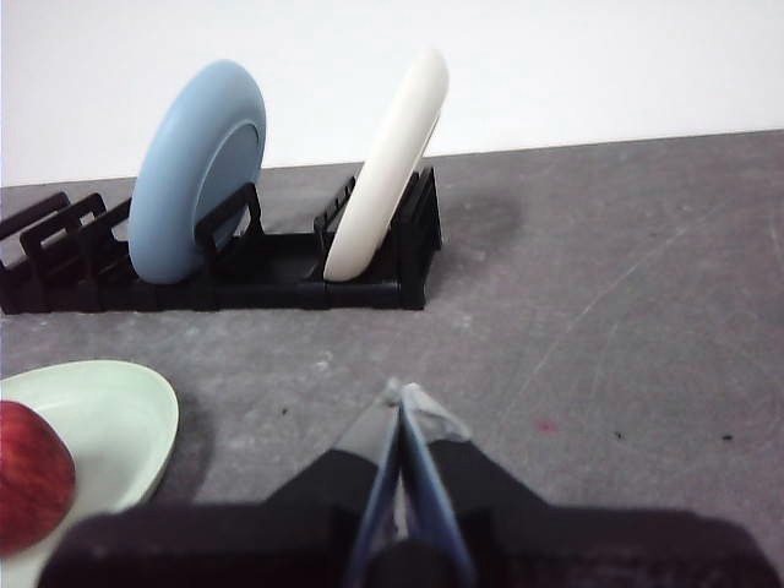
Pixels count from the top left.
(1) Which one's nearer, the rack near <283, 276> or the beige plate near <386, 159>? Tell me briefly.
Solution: the beige plate
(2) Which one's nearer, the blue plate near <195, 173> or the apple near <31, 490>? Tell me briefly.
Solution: the apple
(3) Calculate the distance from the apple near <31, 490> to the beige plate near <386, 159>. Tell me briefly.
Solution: My estimate is 26.0cm.
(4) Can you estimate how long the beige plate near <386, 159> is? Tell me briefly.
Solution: 17.5cm.
